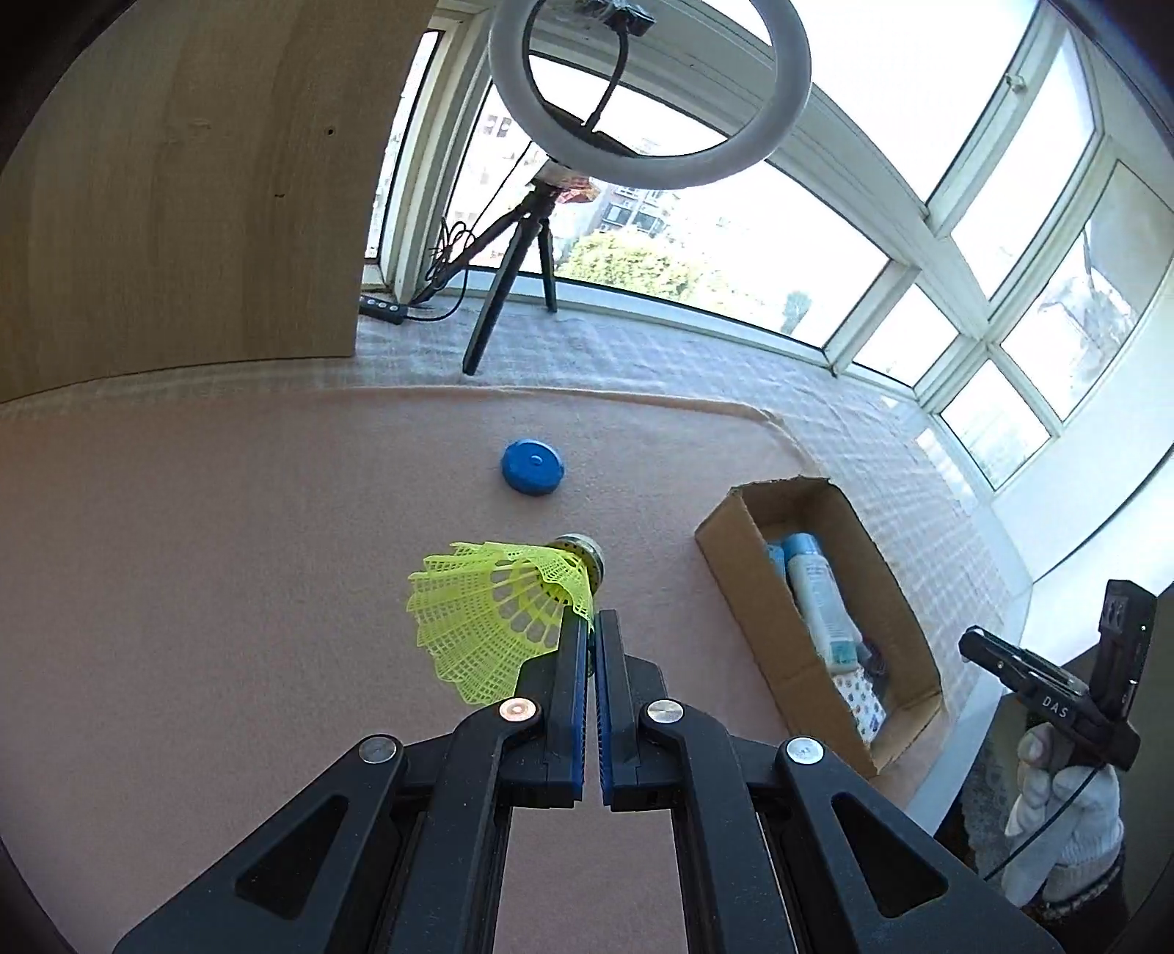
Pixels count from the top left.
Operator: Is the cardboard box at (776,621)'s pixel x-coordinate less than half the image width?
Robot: no
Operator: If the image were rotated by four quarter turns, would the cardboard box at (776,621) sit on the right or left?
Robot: right
